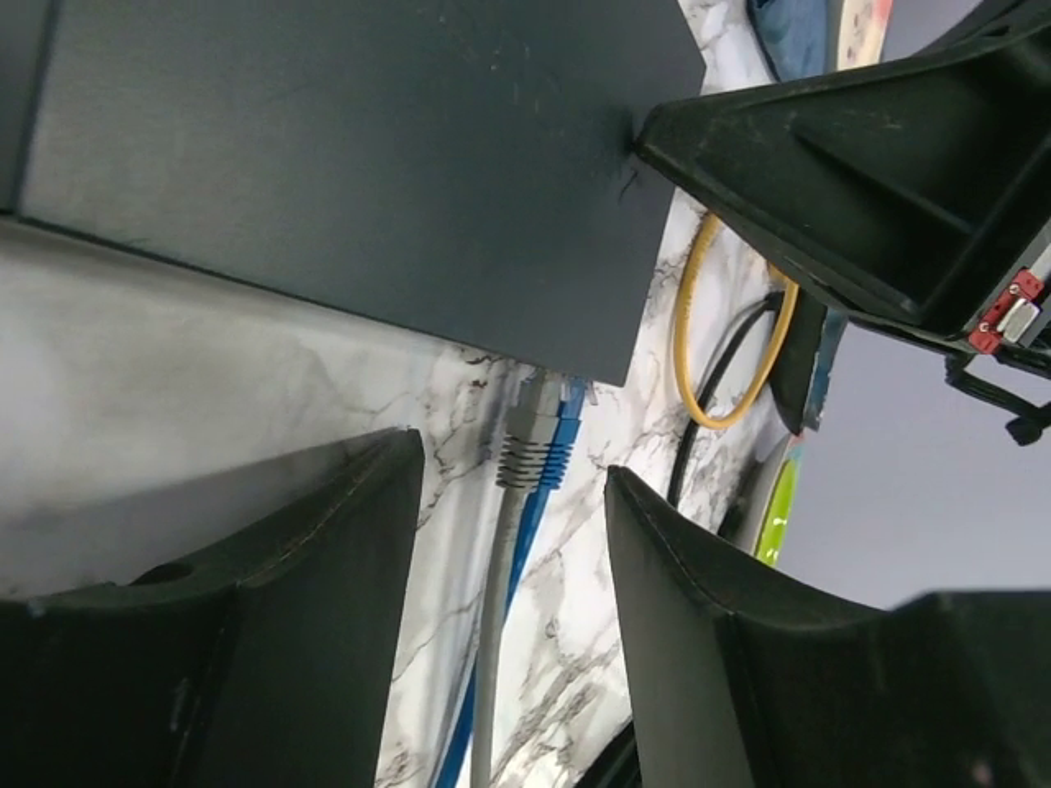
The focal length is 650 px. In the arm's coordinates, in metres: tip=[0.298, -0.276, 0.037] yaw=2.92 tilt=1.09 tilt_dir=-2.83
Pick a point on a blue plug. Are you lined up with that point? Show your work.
Blue plug: pixel (567, 430)
Spot straight below the gripper: (425, 458)
Offset right in the picture ≈ 0.044 m
Offset up in the picture ≈ -0.007 m (measured in the arm's xy plane; from this camera angle, the point appears above the landing spot)
Picture right, in the arm's axes = (cos(yaw), sin(yaw)) = (cos(2.92), sin(2.92)) = (-0.976, 0.220)
Picture up, in the arm's axes = (-sin(yaw), cos(yaw)) = (-0.220, -0.976)
Move = offset right · picture right + offset up · picture up = 0.044 · (-0.976, 0.220) + (-0.007) · (-0.220, -0.976) = (-0.041, 0.017) m
New position = tip + move = (0.298, -0.276) + (-0.041, 0.017) = (0.257, -0.259) m
Length of the move = √((-0.041)² + 0.017²) = 0.044 m
Lined up (within 0.02 m)? 0.044 ≥ 0.02, so no
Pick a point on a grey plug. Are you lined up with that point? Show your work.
Grey plug: pixel (529, 445)
Spot straight below the gripper: (425, 458)
Offset right in the picture ≈ 0.024 m
Offset up in the picture ≈ -0.002 m
Picture right, in the arm's axes = (cos(yaw), sin(yaw)) = (cos(2.92), sin(2.92)) = (-0.976, 0.220)
Picture up, in the arm's axes = (-sin(yaw), cos(yaw)) = (-0.220, -0.976)
Move = offset right · picture right + offset up · picture up = 0.024 · (-0.976, 0.220) + (-0.002) · (-0.220, -0.976) = (-0.023, 0.007) m
New position = tip + move = (0.298, -0.276) + (-0.023, 0.007) = (0.275, -0.269) m
Length of the move = √((-0.023)² + 0.007²) = 0.024 m
Lined up (within 0.02 m)? 0.024 ≥ 0.02, so no
